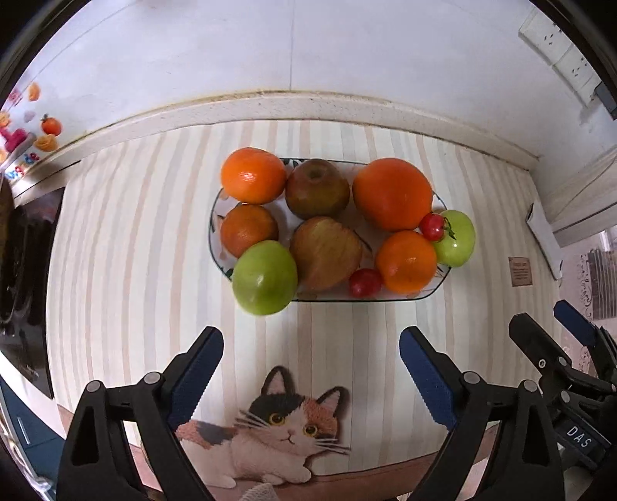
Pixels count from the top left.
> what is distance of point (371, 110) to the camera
approx. 28.5 centimeters
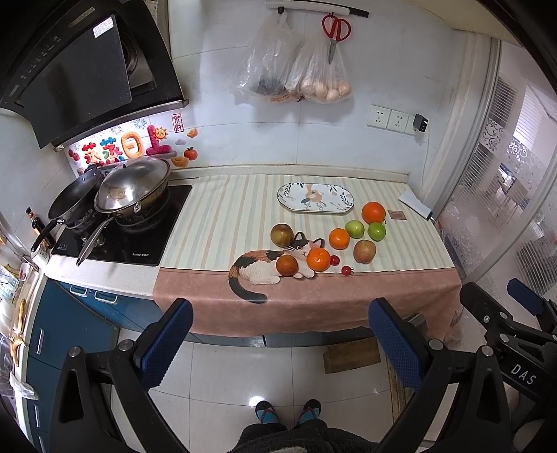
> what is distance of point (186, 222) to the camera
approx. 69.4 centimeters
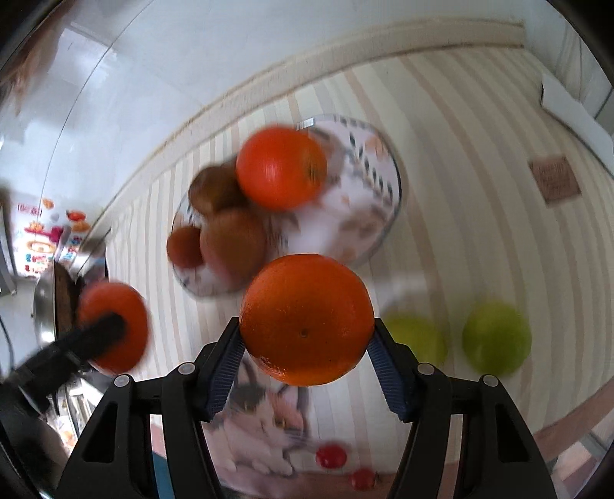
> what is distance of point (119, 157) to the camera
approx. 29.7 centimeters
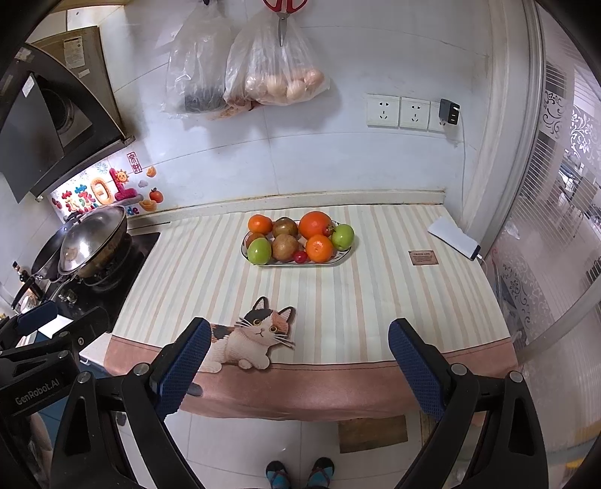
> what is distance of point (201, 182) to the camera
approx. 67.7 centimeters
